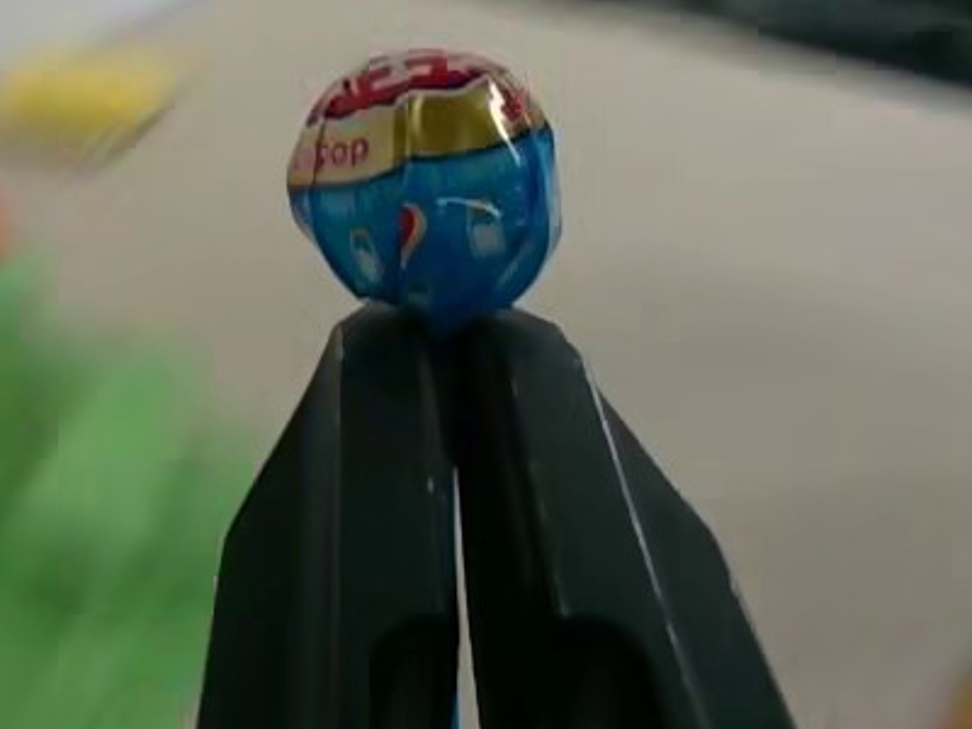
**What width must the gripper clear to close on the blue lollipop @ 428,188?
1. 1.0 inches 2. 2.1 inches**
1

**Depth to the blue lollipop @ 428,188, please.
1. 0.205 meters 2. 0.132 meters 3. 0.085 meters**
3

